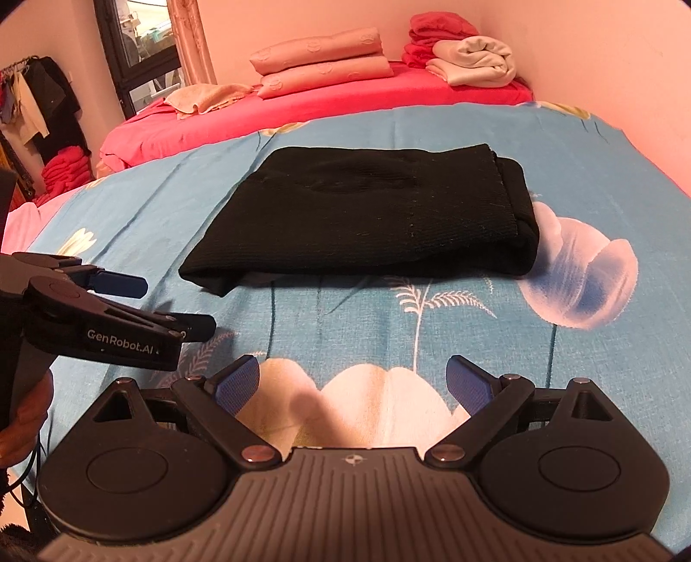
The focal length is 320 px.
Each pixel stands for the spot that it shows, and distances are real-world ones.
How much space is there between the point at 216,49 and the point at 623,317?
195.9cm

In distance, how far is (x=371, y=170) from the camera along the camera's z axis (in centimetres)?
27.4

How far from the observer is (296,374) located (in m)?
0.184

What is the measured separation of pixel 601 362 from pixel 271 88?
1209 millimetres

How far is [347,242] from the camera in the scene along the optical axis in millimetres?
212

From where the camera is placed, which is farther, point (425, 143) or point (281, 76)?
point (281, 76)

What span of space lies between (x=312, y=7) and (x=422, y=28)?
1.850 feet

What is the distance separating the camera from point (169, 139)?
3.356ft

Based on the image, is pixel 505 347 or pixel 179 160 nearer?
pixel 505 347

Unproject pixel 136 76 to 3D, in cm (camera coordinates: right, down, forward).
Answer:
(-148.7, -142.6, 153.8)

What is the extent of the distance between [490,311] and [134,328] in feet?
0.662

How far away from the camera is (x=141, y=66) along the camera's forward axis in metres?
1.490

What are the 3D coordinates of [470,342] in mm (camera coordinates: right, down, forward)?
(71, 36, 179)

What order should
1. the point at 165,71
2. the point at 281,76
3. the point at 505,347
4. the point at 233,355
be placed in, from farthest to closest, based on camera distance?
the point at 165,71, the point at 281,76, the point at 233,355, the point at 505,347

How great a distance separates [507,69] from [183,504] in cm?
115.6

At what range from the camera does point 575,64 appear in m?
0.556

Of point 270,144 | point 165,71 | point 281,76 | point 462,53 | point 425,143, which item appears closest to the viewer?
point 425,143

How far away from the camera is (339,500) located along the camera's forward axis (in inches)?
1.77

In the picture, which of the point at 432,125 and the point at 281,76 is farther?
the point at 281,76

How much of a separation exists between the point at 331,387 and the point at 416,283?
0.093 m

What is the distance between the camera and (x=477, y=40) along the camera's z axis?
2.436 ft

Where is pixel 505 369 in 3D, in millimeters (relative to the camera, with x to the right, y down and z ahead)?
(87, 49, 161)

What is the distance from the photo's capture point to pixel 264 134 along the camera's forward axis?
1.948 ft
